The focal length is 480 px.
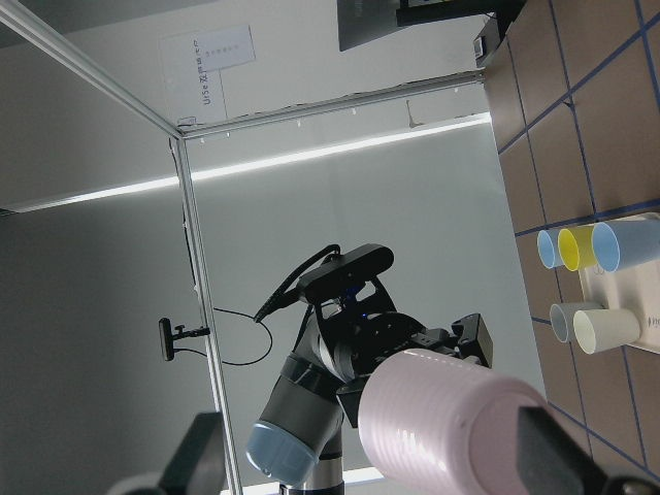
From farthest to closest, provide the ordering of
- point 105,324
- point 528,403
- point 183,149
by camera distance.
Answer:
1. point 105,324
2. point 183,149
3. point 528,403

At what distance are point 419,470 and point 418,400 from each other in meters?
0.03

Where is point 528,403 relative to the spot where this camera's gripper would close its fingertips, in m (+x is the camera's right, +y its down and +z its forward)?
(0.081, 0.016, 0.065)

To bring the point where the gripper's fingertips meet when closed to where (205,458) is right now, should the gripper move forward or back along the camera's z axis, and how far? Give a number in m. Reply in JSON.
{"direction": "back", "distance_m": 0.035}

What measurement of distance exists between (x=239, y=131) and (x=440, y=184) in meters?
1.25

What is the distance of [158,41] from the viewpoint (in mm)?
2844

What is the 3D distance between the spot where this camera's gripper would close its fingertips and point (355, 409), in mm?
206

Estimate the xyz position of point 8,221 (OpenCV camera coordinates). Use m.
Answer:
(-1.811, -0.148, 2.675)

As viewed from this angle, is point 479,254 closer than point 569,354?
No

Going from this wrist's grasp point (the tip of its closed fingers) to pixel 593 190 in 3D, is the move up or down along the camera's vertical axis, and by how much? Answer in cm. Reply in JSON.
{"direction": "up", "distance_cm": 16.3}

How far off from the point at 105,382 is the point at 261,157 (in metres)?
1.47

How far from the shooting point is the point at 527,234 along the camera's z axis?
1255 millimetres

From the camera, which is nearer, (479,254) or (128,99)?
(128,99)

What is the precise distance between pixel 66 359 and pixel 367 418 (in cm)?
278.6

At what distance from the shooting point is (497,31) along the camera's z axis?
120.7cm

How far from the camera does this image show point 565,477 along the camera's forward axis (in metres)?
0.11

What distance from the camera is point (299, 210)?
2500mm

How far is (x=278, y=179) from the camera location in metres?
2.52

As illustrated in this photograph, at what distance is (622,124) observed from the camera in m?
0.76

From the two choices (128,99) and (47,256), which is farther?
(47,256)

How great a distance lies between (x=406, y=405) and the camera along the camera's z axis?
25.6 centimetres

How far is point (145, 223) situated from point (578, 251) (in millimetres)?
2308

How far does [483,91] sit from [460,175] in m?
1.03

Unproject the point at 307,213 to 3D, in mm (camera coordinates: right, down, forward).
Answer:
(-127, -175, 2496)

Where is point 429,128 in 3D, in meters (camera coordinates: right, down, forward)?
(0.503, -0.617, 2.482)

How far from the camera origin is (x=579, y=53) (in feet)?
2.76

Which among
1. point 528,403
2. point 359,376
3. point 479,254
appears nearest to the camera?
point 528,403
